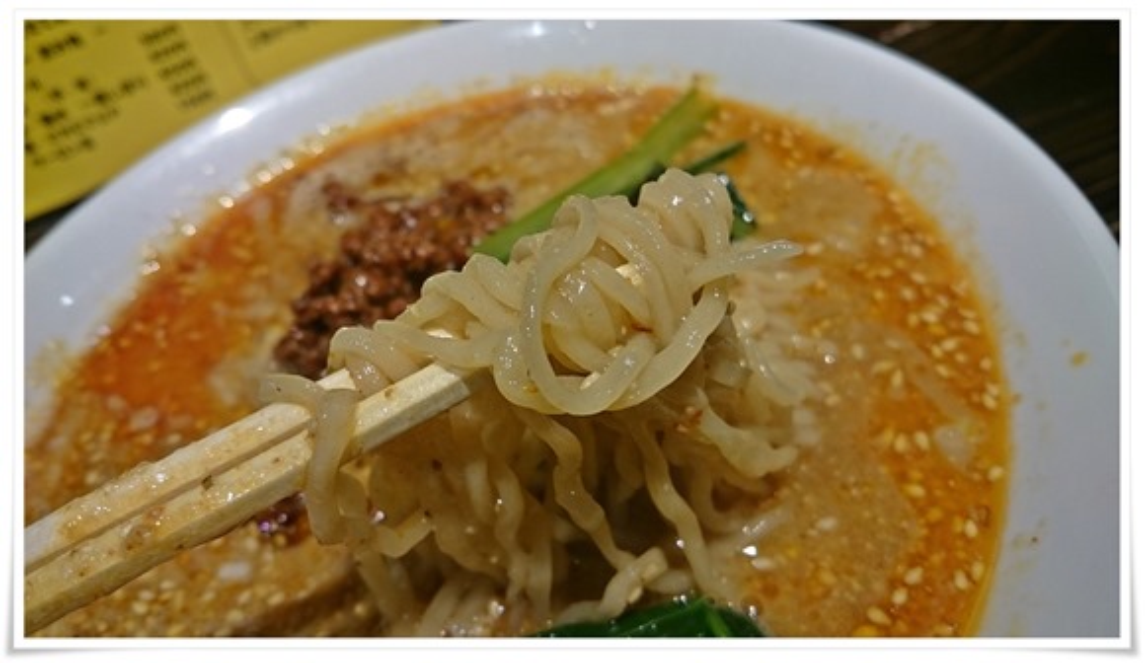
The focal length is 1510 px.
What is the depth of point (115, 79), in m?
0.349
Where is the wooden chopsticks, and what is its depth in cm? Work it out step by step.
Position in the image: (202, 494)
Endpoints: (24, 581), (482, 375)
Apparent size = √((482 - 24)² + (581 - 375)²) = 502 px
True size ≈ 7.4 cm
Distance from the camera = focal length × true size / apparent size = 1510 × 7.4 / 502 = 22.3 cm
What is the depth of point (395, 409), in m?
0.227
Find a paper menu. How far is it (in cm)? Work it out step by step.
Position in the image: (151, 87)
Endpoints: (24, 131), (427, 24)
Apparent size = √((427 - 24)² + (131 - 24)²) = 417 px
True size ≈ 9.7 cm
Distance from the camera = focal length × true size / apparent size = 1510 × 9.7 / 417 = 35.1 cm
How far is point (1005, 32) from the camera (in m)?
0.354
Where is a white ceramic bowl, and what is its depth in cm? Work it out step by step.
Position in the image: (784, 77)
Endpoints: (200, 125), (1116, 338)
Apparent size = √((1116 - 200)² + (338 - 125)²) = 940 px
True size ≈ 18.9 cm
Distance from the camera = focal length × true size / apparent size = 1510 × 18.9 / 940 = 30.4 cm
